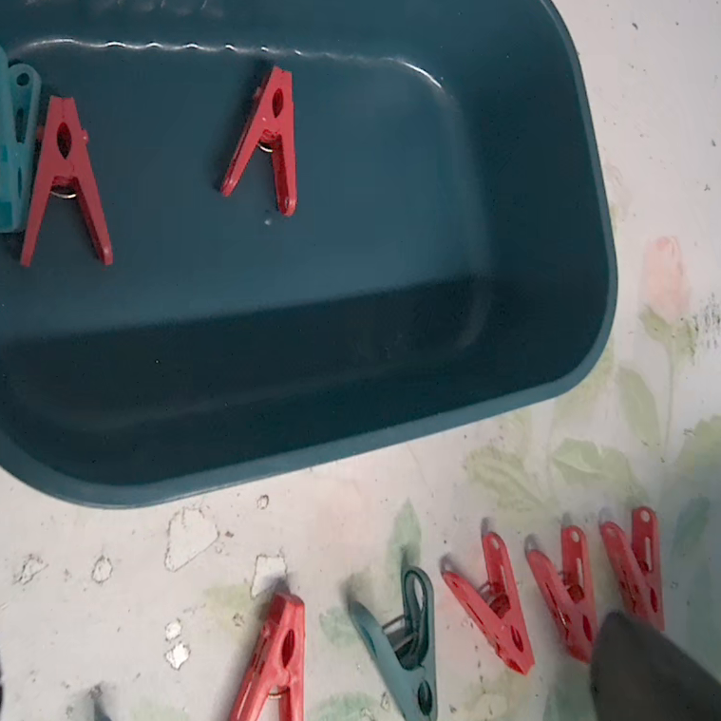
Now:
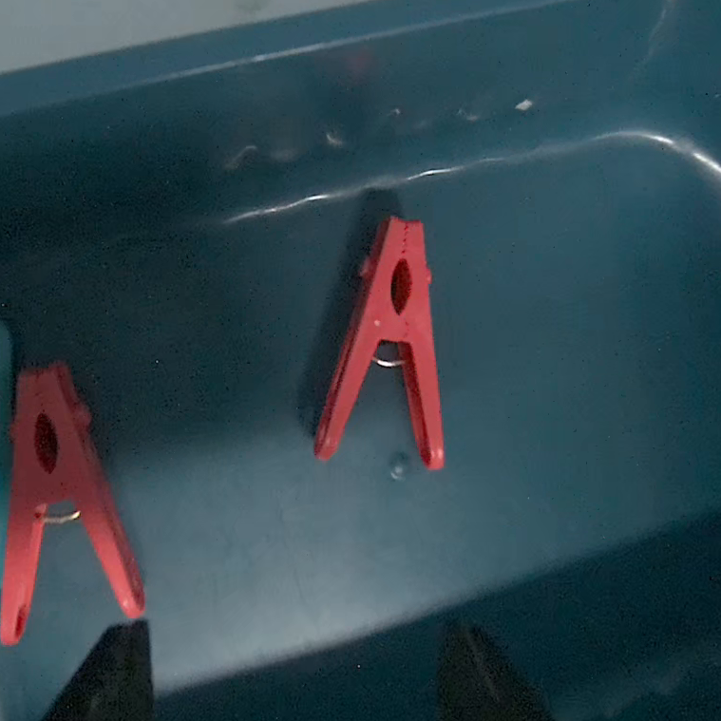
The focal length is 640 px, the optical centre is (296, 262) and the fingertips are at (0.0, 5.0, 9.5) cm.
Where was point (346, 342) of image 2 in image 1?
[243, 131]
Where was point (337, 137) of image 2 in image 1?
[244, 9]
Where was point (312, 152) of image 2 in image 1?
[230, 16]
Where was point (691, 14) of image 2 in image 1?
out of view
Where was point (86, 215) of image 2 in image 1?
[97, 16]
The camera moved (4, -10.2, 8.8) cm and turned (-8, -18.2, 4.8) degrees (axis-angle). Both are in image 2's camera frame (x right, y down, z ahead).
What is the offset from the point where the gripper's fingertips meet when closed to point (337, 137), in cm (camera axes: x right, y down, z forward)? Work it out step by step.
Match in image 1: (244, 9)
Lens distortion: small, but non-square pixels can throw off triangulation
Depth ≈ 14.0 cm
Right of the camera = (x - centre x) × depth / focal length = (337 - 296) × 14.0 / 640 = 0.9 cm
Down from the camera = (y - centre y) × depth / focal length = (137 - 262) × 14.0 / 640 = -2.7 cm
Offset = (right, down, depth) - fingertips = (0.9, -2.7, 14.0) - (0.0, 5.0, 9.5) = (0.9, -7.7, 4.5) cm
Between the fingers? no
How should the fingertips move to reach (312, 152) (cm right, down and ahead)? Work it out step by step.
Match in image 1: (230, 16)
Lens distortion: small, but non-square pixels can throw off triangulation
Depth ≈ 14.5 cm
Right of the camera ≈ 0.3 cm
Down from the camera ≈ -2.3 cm
Offset = (right, down, depth) - fingertips = (0.3, -2.3, 14.5) - (0.0, 5.0, 9.5) = (0.3, -7.3, 5.0) cm
Between the fingers? no
